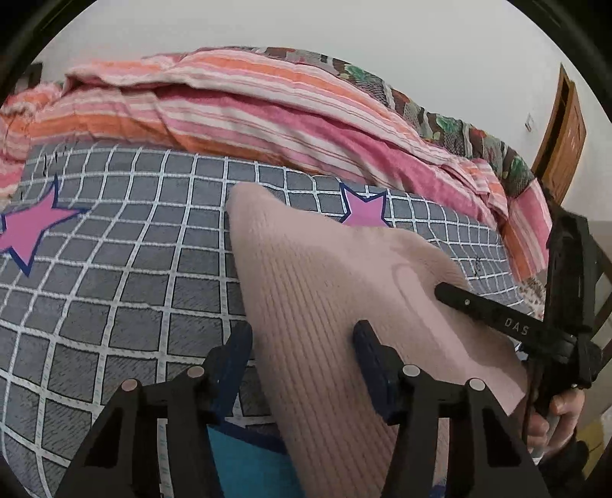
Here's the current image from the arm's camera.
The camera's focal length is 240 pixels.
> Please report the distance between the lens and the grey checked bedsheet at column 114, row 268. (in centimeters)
Estimated at 15.0cm.
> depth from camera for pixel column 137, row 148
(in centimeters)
23.1cm or so.
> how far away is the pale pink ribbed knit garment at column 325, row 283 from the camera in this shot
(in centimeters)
Approximately 14.7cm.
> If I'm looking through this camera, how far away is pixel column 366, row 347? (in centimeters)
About 9.8cm.
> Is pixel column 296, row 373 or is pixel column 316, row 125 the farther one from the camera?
The more distant is pixel column 316, row 125.
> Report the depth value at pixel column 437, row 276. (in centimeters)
Maybe 20.0cm.
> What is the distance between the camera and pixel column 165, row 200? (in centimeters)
Depth: 24.3cm.
